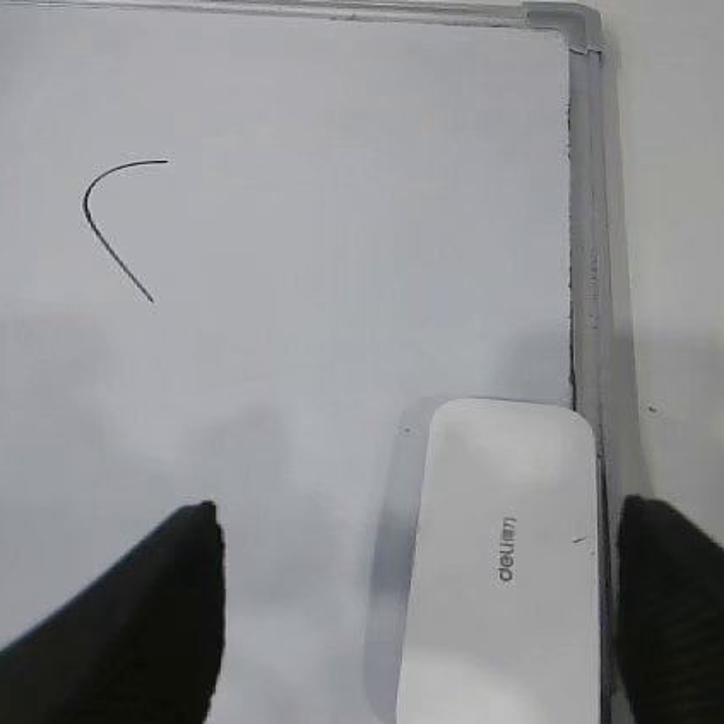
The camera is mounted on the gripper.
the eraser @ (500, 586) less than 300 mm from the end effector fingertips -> Yep.
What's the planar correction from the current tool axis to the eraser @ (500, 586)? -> Right by 29 mm, then down by 98 mm.
